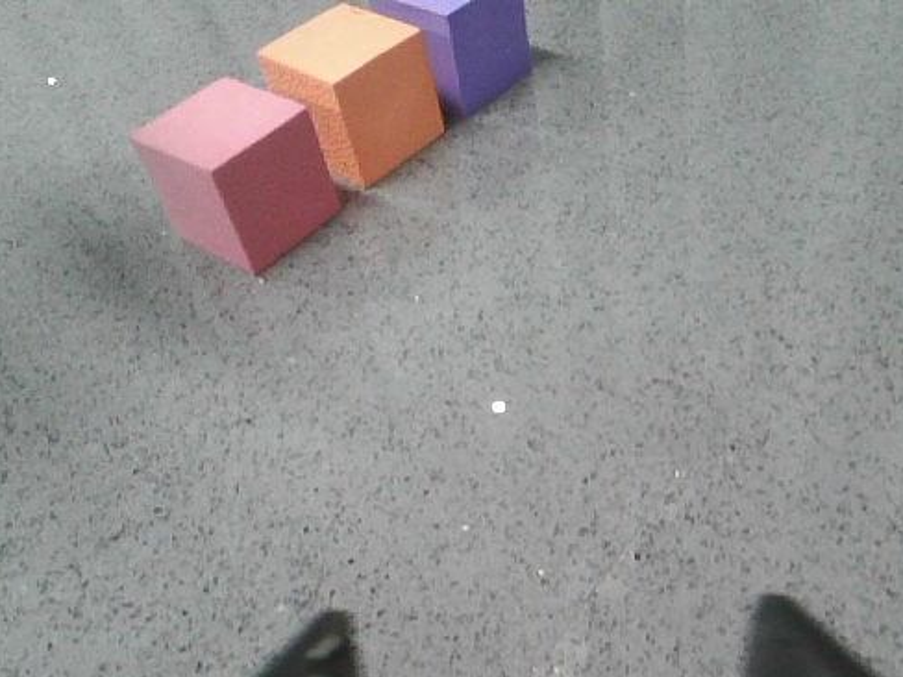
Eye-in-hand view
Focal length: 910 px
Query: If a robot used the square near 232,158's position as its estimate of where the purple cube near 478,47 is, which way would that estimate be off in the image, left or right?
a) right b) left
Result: b)
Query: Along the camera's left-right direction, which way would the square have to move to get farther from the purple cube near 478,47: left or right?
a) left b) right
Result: a)
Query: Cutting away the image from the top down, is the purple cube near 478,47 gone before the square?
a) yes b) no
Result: a)
